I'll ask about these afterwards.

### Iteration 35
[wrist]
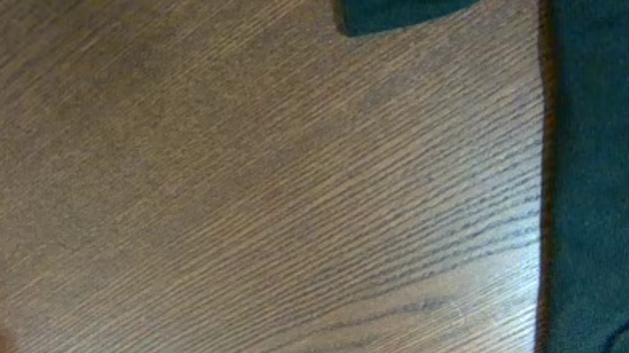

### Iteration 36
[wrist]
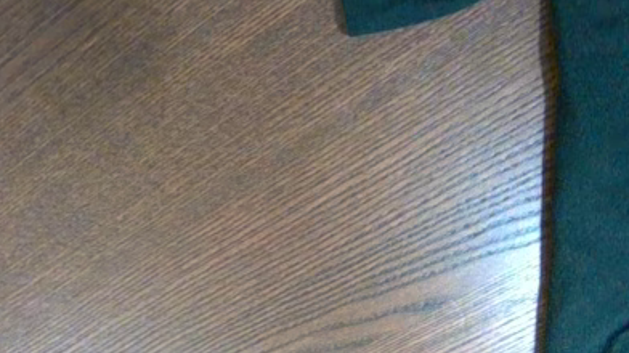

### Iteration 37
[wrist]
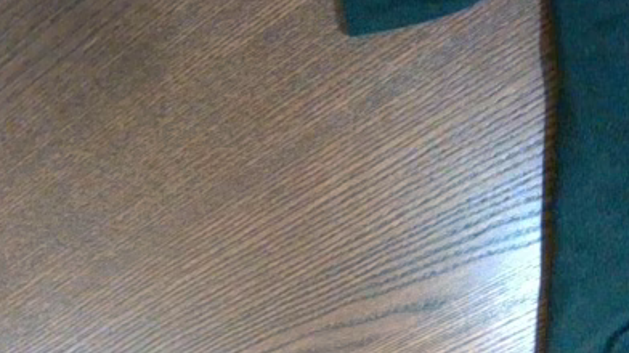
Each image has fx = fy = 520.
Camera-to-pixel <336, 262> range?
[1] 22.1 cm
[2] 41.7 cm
1
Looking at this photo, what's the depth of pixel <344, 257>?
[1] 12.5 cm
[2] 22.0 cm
2
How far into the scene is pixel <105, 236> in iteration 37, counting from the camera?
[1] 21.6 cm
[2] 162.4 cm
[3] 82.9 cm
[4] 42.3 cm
1
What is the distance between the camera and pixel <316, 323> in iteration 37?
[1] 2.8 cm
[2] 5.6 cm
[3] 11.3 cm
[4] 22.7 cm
4
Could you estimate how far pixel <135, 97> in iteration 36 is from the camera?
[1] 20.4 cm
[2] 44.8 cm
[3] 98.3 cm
1
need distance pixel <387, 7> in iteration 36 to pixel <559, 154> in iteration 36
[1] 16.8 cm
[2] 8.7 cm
2
